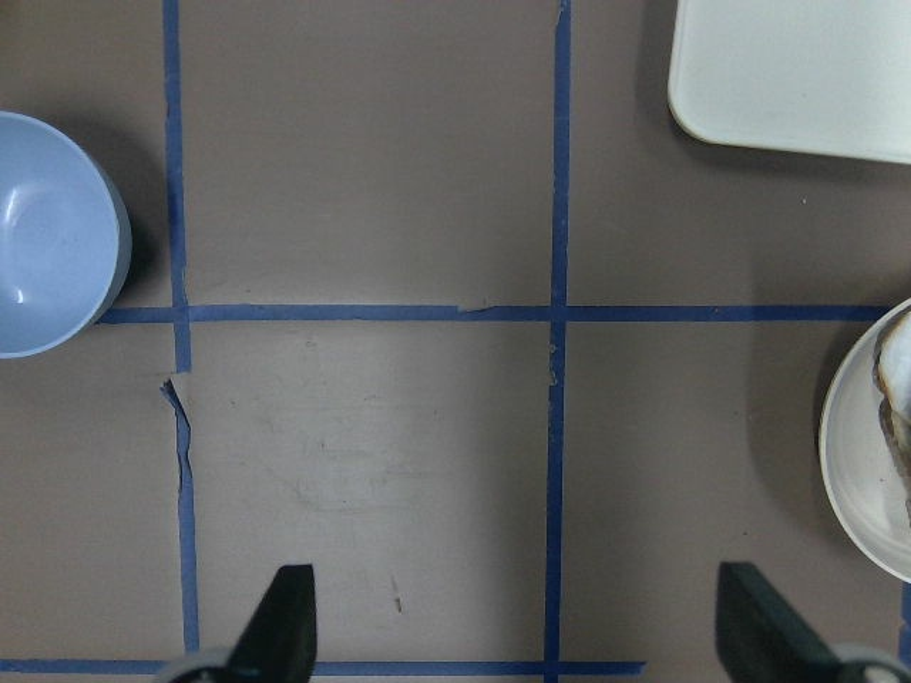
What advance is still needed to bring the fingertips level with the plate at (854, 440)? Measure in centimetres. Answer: 26.2
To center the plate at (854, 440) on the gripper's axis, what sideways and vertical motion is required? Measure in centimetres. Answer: right 23.9, then down 3.4
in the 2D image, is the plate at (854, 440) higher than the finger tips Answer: yes
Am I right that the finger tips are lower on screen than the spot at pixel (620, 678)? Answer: no
